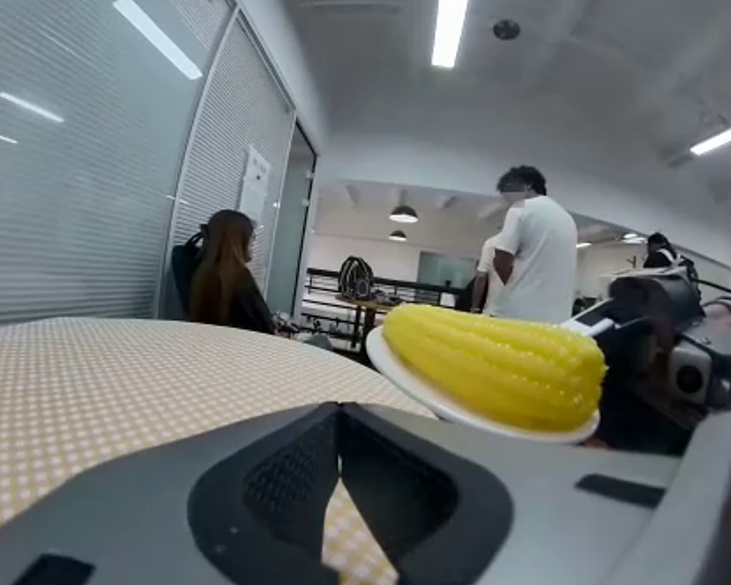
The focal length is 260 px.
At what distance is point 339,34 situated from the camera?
2046 mm

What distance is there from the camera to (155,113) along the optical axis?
70.5cm

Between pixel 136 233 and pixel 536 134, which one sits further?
pixel 536 134

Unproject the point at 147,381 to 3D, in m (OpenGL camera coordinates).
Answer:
(-0.369, -0.161, -0.359)

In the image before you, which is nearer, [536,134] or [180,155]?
[180,155]

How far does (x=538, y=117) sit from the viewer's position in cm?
266.3

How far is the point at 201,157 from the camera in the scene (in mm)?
1033

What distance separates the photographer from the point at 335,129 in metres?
2.869

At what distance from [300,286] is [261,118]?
1792mm

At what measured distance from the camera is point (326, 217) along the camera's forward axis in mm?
3871

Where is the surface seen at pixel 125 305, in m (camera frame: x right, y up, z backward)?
(-0.892, -0.064, -0.770)

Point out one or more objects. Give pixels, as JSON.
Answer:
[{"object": "table", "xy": [27, 406]}, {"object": "corn", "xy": [492, 365]}]

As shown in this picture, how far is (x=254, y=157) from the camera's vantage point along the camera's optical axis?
1.502 m

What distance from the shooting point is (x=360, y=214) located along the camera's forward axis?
387.5 centimetres

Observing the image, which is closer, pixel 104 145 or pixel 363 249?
pixel 104 145

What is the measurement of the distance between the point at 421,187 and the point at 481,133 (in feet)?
3.321

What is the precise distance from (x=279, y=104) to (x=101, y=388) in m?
2.117

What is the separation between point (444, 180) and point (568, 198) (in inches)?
60.67
